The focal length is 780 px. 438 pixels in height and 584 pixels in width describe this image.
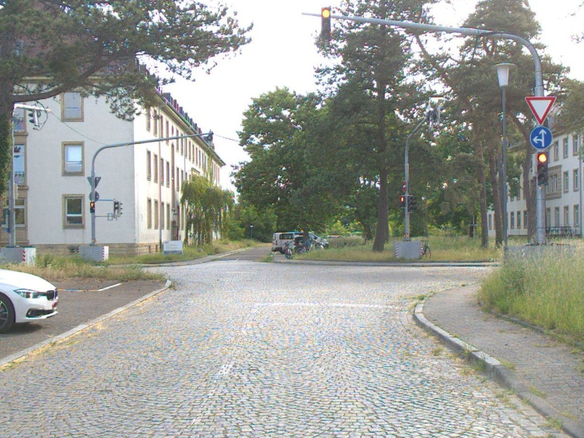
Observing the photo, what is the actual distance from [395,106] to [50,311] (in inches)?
1450

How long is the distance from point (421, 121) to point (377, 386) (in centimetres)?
3660

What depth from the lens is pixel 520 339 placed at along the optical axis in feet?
34.8

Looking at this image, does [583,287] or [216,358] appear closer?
[216,358]

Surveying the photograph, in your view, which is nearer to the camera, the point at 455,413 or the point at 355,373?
the point at 455,413

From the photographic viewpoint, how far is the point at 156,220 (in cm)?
6263

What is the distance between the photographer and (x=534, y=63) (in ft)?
136

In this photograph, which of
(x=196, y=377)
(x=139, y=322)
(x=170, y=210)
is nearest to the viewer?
(x=196, y=377)

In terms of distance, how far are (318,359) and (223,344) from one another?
1.95 m

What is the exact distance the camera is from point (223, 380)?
8.38 m

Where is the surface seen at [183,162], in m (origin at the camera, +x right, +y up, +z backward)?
(-10.76, 5.38, -78.12)

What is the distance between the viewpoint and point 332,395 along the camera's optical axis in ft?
24.8

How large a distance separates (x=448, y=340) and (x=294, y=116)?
5701 cm

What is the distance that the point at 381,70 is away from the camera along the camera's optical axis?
4623 centimetres

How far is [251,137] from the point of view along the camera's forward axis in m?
65.5

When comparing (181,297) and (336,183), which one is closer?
(181,297)

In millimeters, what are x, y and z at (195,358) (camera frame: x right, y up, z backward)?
(-1235, -1693, -9995)

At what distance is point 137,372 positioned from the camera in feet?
29.3

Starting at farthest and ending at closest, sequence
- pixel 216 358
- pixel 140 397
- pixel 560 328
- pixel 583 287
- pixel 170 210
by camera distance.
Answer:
pixel 170 210, pixel 583 287, pixel 560 328, pixel 216 358, pixel 140 397

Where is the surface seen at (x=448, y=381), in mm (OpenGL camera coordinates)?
(1683, -1666, -8363)

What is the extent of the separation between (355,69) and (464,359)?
41070mm

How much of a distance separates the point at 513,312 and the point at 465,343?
316cm

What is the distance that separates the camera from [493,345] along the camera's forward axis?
10.2 metres
